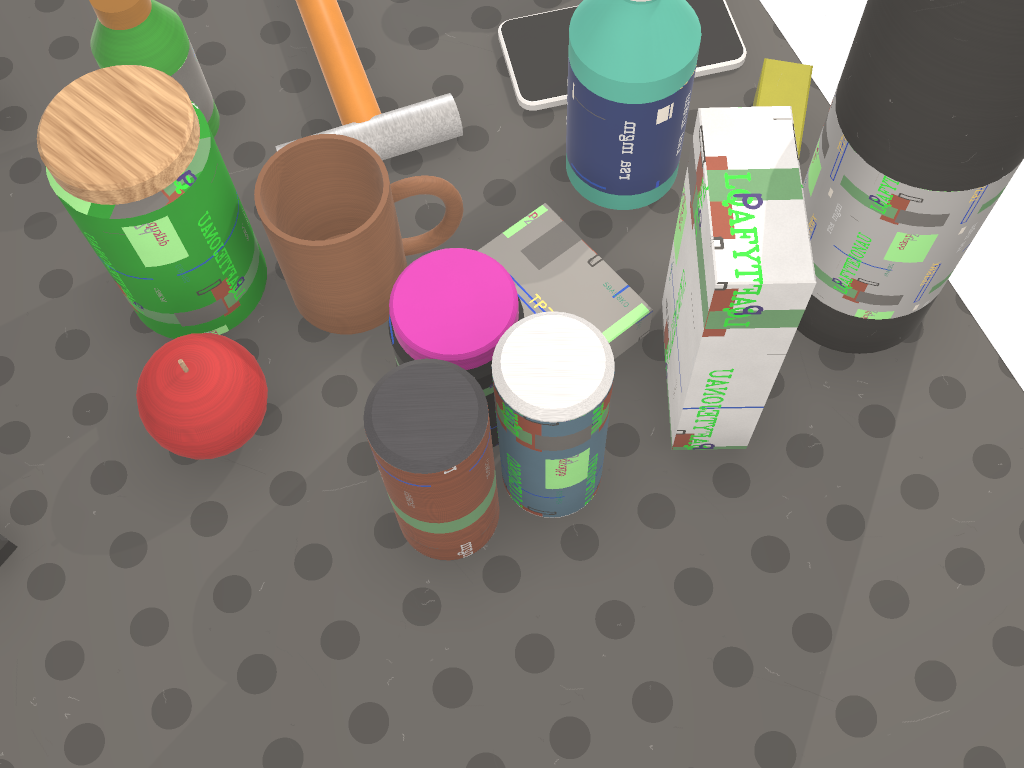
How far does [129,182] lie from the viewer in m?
0.513

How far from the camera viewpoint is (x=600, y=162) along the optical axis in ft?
2.099

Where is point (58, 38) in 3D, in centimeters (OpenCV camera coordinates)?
(-29.9, -22.8, 74.6)

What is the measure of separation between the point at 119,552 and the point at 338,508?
11.6 centimetres

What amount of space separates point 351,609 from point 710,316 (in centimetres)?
24.1

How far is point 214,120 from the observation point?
0.702 meters

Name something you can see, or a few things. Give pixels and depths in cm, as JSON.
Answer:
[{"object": "jar", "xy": [153, 199], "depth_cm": 52.8}, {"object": "can", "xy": [552, 411], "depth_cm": 47.5}]

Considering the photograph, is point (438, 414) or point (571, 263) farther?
point (571, 263)

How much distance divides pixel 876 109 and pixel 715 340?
11.7cm

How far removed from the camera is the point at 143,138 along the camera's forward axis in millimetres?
523

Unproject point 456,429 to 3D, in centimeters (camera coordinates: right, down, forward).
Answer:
(-2.3, 1.9, 47.2)

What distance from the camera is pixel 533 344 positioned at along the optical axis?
1.601 feet

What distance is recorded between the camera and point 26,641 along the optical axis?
22.59 inches

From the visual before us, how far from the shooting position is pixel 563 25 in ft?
2.388

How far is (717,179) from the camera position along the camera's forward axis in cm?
47.1

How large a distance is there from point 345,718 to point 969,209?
1.239 feet

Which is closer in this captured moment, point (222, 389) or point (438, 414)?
point (438, 414)
